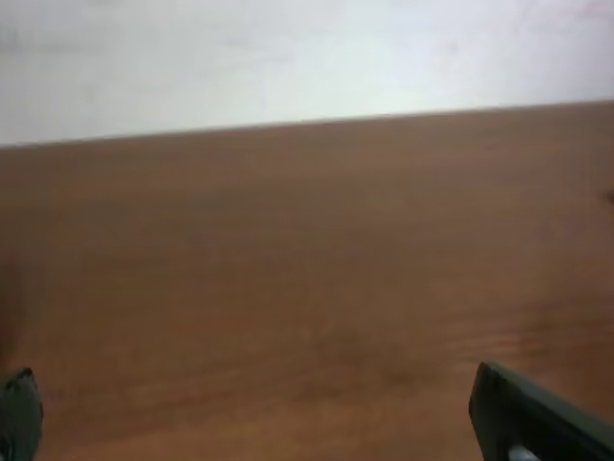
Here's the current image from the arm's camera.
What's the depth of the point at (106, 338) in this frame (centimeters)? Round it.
32 centimeters
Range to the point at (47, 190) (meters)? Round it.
0.47 meters
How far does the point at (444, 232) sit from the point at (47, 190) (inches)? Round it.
17 inches
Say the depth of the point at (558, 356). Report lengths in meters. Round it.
0.34 meters
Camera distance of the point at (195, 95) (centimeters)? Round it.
57 centimeters
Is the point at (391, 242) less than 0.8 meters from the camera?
yes
